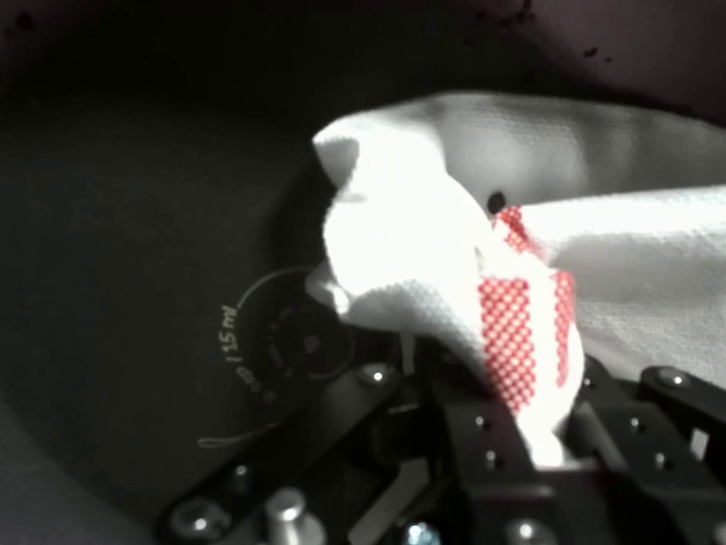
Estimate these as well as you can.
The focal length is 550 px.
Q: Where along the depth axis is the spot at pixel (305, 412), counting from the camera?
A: About 107 millimetres.
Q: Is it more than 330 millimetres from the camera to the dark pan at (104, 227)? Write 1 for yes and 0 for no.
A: 0
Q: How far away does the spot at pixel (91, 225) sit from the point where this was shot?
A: About 176 millimetres.
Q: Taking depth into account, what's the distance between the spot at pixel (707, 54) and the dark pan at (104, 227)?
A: About 182 millimetres.
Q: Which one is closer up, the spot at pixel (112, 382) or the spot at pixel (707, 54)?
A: The spot at pixel (707, 54).
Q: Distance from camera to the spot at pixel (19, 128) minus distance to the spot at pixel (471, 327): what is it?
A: About 52 millimetres.
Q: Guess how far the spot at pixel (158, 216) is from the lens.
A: About 174 millimetres.
